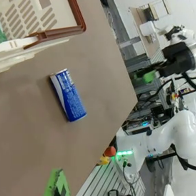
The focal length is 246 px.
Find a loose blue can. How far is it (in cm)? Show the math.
Pixel: (68, 94)
Edges: (58, 72), (78, 119)
Size in the image = sqrt((78 - 58)**2 + (119 - 72)**2) = 51 px
True size ~ 13.2 cm
Distance = focal length * true size / size in the image = 246 * 13.2 / 51 = 63.7 cm
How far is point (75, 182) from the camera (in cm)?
59.6
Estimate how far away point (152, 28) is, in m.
2.661
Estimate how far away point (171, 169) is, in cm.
452.6
